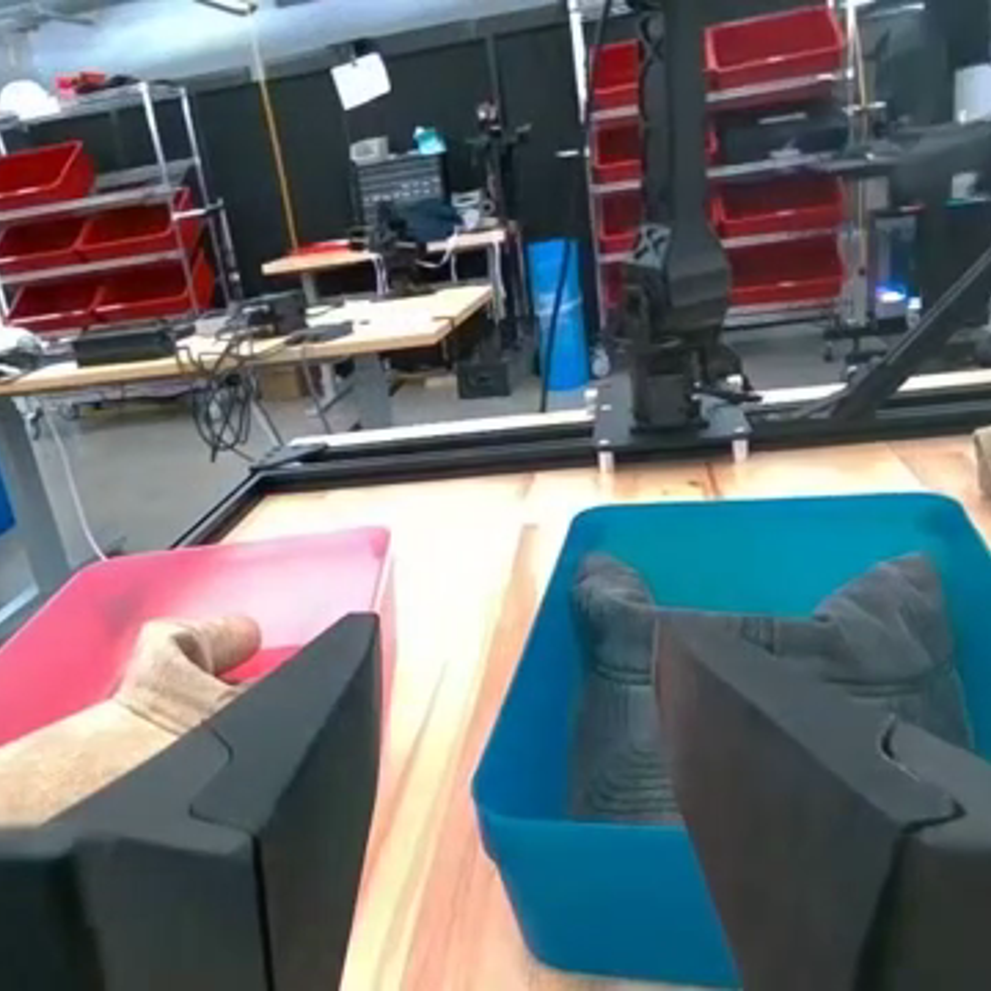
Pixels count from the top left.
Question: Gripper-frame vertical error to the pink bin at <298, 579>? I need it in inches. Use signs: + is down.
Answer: 6.4

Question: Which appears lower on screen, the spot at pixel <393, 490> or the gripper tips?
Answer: the gripper tips

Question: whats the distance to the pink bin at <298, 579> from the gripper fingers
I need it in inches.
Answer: 16.4

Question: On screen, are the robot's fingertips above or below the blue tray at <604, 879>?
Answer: above

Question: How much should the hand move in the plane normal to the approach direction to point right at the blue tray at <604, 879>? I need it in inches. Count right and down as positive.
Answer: (1.5, 5.8)

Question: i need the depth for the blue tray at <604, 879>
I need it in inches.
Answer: 10.8

